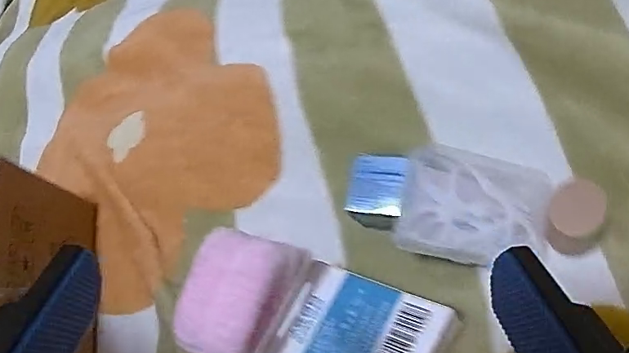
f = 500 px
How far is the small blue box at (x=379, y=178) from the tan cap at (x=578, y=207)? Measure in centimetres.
10.8 centimetres
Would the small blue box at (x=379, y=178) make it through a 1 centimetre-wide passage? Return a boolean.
false
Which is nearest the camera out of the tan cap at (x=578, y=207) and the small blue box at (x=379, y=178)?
the tan cap
